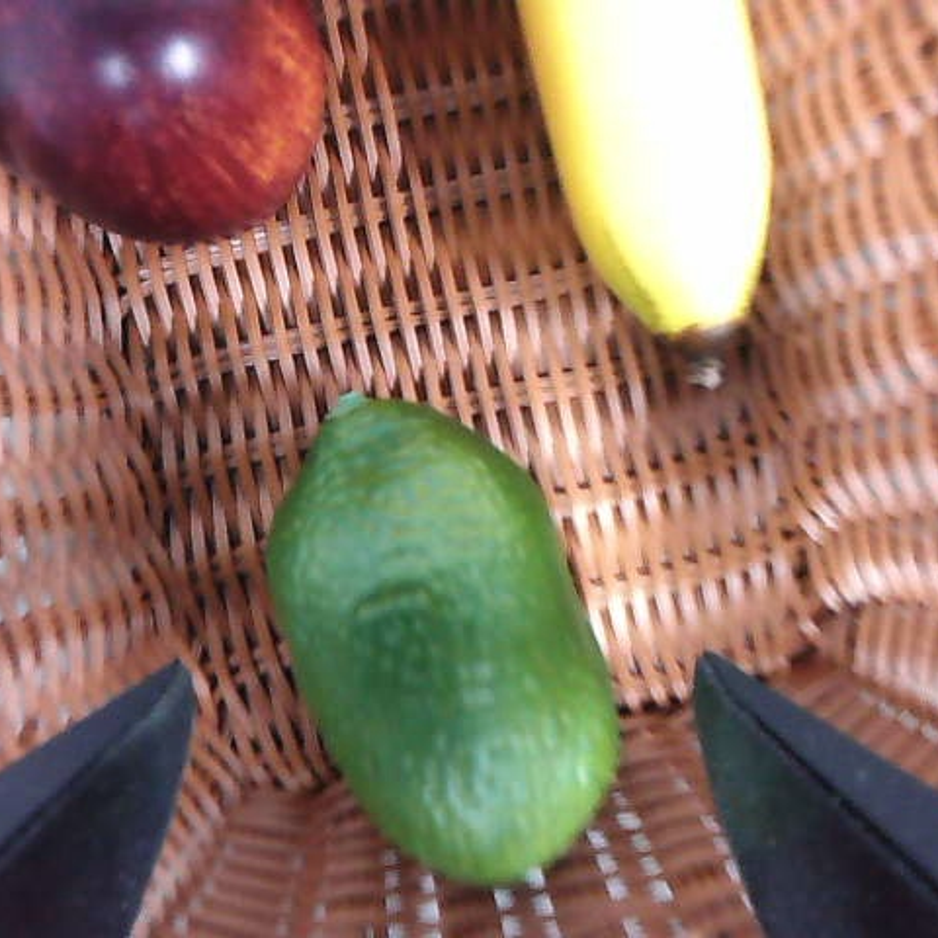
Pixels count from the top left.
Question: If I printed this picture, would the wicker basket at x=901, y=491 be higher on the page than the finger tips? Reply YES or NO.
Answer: YES

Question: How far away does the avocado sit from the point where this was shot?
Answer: 0.14 meters

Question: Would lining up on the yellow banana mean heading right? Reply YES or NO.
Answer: YES

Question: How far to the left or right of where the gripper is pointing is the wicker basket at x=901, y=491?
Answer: Right 0.08 meters

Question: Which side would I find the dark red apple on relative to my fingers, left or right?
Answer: Left

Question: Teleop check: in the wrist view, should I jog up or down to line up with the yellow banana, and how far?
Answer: Up 0.07 meters

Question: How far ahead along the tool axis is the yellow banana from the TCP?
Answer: 0.06 meters

